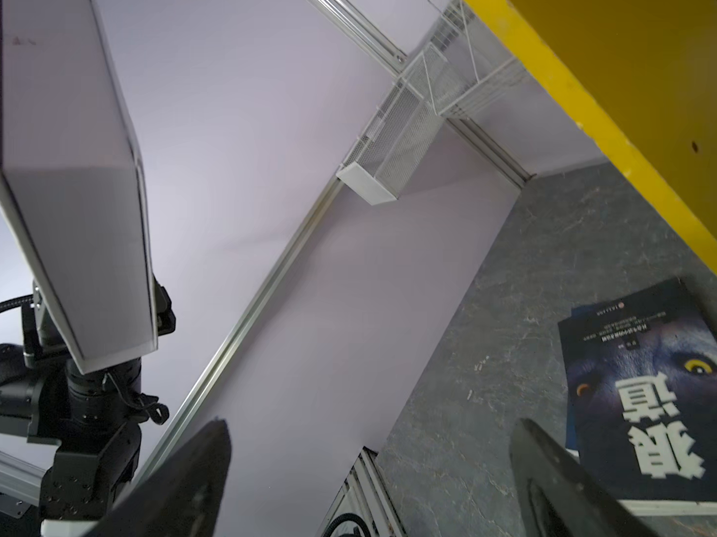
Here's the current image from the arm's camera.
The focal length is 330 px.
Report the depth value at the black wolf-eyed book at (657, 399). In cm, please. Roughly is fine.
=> Approximately 33 cm.
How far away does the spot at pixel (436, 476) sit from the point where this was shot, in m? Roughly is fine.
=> Somewhere near 0.57 m.
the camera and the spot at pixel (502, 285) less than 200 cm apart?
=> Yes.
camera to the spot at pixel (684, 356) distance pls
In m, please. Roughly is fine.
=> Looks like 0.34 m.
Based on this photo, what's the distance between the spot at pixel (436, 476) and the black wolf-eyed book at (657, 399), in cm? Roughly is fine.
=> roughly 35 cm
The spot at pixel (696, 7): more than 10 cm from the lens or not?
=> Yes.
